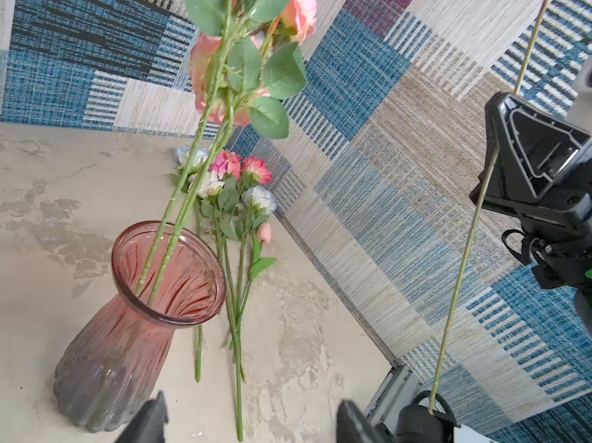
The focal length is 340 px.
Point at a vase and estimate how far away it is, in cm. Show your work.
Position in the image: (110, 364)
Edge pixels: (94, 431), (188, 231)
Apparent size = sqrt((188 - 94)**2 + (431 - 231)**2) = 221 px
Actual size ~ 21.8 cm
Depth = focal length * actual size / apparent size = 340 * 21.8 / 221 = 33.5 cm
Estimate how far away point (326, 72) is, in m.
0.814
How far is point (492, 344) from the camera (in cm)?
66.1
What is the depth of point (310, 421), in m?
0.524
